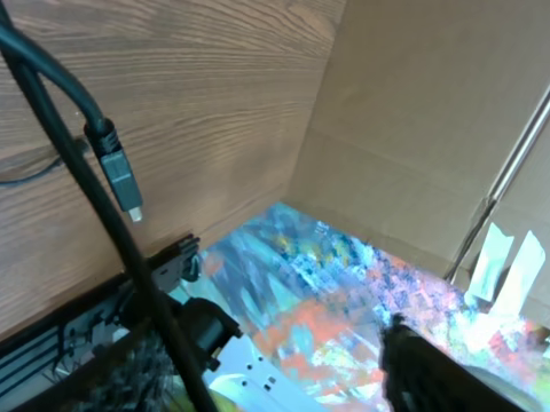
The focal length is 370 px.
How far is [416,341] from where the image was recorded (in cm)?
7.9

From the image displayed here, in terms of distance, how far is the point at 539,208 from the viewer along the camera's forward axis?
72.5cm

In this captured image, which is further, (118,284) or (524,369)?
(524,369)

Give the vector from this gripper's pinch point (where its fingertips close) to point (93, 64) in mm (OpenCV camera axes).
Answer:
(-161, -159, 234)

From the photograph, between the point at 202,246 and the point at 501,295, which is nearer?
the point at 202,246

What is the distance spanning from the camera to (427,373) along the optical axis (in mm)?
70

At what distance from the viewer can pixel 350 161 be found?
0.879 metres

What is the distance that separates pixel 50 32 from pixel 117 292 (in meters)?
0.296

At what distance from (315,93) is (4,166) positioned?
66.5 centimetres

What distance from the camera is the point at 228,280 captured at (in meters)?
1.194

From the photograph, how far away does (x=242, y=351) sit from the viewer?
43.0 centimetres

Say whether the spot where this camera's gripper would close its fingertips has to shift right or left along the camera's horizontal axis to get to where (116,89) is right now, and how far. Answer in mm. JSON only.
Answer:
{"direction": "left", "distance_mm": 154}

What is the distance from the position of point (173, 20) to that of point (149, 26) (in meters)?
0.035

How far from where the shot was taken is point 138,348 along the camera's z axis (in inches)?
3.05

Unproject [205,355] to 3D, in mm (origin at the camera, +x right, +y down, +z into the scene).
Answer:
(-76, 164, 408)

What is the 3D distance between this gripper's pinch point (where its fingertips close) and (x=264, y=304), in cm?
109.7

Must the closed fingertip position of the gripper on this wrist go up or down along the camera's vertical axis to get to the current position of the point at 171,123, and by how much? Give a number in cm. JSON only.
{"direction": "up", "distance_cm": 13.5}

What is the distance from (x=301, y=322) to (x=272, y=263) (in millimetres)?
199

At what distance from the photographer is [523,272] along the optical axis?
0.778m

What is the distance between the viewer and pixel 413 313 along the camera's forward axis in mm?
938

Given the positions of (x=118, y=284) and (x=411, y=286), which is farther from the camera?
(x=411, y=286)

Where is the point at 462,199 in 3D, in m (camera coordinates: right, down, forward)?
(0.401, -0.014, 0.789)

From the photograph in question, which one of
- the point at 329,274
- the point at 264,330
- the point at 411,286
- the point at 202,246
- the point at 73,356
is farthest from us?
the point at 264,330

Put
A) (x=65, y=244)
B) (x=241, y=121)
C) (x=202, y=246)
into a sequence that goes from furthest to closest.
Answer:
1. (x=202, y=246)
2. (x=241, y=121)
3. (x=65, y=244)

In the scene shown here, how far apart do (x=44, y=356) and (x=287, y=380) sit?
0.883ft

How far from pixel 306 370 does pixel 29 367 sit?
0.909 m

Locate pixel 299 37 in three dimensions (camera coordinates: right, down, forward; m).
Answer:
(0.043, -0.297, 0.654)
